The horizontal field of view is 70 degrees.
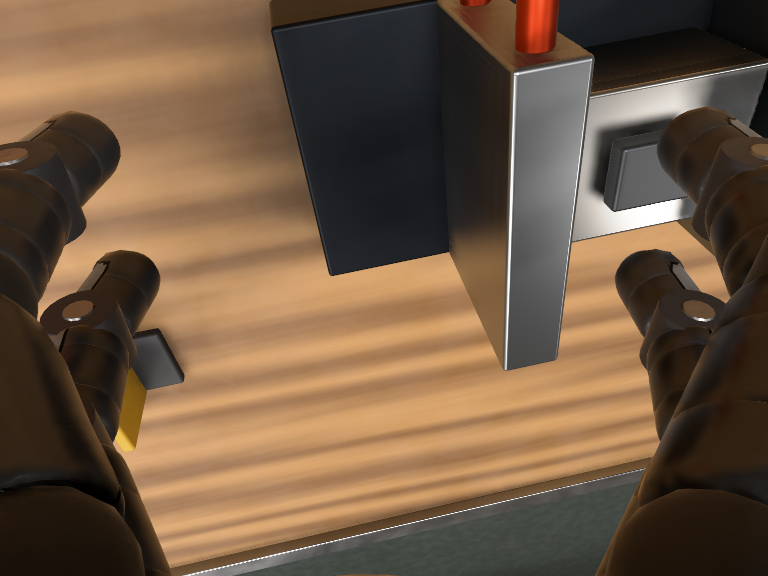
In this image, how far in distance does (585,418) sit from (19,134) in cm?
49.4

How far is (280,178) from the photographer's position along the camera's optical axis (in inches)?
12.38

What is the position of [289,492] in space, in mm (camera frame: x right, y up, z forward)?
(-89, -192, 516)

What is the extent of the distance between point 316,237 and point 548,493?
406 mm

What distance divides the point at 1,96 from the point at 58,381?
26.9 cm

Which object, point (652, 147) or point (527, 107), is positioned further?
point (652, 147)

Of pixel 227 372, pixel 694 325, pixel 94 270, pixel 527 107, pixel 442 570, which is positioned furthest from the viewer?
pixel 442 570

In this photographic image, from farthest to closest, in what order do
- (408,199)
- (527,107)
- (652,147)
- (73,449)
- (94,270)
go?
(408,199)
(652,147)
(527,107)
(94,270)
(73,449)

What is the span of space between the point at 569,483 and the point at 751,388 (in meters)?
0.58

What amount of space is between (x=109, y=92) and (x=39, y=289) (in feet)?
0.73

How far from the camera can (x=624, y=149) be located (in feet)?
0.70

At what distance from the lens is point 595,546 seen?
110.57 inches

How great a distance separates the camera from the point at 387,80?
24.0cm

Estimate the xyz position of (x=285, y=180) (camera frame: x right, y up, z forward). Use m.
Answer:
(-0.057, 0.062, 0.316)

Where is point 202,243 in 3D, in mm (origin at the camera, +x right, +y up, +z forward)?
(-110, 27, 332)

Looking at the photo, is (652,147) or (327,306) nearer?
(652,147)

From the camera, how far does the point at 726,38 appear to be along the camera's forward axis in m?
0.24

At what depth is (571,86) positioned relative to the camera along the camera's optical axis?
16.0 centimetres

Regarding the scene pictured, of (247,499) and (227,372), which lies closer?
(227,372)

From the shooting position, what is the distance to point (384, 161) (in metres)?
0.26

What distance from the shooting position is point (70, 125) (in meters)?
0.11

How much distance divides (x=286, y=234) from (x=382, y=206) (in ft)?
0.28

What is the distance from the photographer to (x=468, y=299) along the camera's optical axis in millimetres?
400
